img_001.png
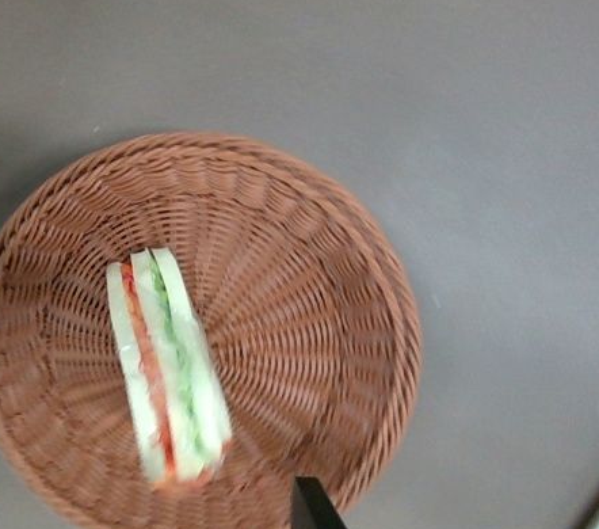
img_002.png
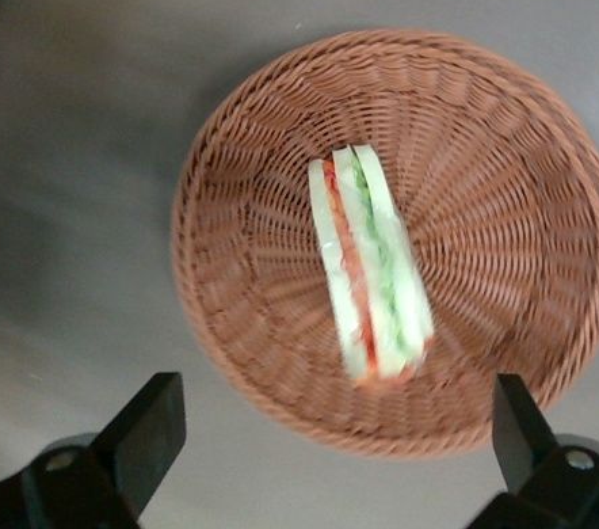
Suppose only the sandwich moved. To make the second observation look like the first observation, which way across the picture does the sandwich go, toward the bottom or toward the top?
Toward the bottom
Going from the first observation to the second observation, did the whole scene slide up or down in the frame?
Up
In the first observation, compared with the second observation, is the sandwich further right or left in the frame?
Left
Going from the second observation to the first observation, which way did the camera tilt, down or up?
Up
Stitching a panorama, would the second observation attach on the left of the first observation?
Yes
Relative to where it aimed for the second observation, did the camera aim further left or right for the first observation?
Right
